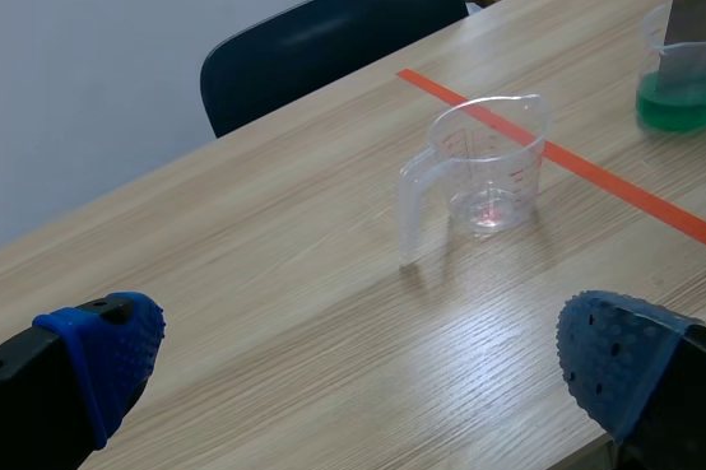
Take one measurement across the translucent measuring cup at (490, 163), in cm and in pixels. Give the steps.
Actual span: about 11.2 cm
Endpoints: (398, 195), (543, 146)
Span in the image = sqrt((543 - 398)^2 + (195 - 146)^2) = 153 px
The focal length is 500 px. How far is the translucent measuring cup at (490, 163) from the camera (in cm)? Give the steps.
Distance = focal length * actual span / span in the image = 500 * 11.2 / 153 = 36.6 cm
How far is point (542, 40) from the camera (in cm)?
63.5
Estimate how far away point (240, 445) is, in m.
0.357
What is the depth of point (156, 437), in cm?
38.2
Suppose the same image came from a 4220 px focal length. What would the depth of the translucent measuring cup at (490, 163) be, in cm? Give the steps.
Distance = focal length * actual span / span in the image = 4220 * 11.2 / 153 = 308.9 cm
